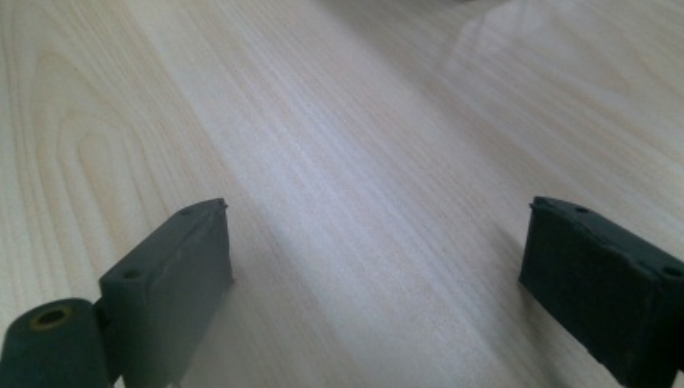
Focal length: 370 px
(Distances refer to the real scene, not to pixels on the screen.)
How far is pixel <337, 376> away from pixel <283, 122>? Answer: 10.6cm.
Could you estimate how far pixel <283, 122> is from the camera? Answer: 16.7cm.
In this image, is pixel <159, 105> over 24cm away from the camera? True or false? Answer: False.
What's the distance between pixel <159, 105> and pixel <265, 99>? Answer: 5.0cm.
Quick one: depth of pixel <442, 58>? Answer: 18.5cm.
Is pixel <337, 376> nearer the camera than pixel <265, 93> is? True or false? Answer: True.
